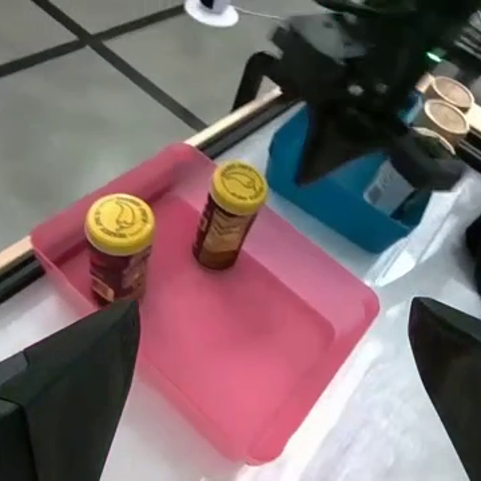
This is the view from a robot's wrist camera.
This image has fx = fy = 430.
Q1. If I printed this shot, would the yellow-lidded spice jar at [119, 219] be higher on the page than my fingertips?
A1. yes

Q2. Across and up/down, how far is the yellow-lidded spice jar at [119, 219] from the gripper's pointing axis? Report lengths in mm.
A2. left 98 and down 35

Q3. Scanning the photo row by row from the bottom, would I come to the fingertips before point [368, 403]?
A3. no

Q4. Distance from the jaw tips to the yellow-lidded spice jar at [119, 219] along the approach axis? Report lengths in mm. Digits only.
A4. 204

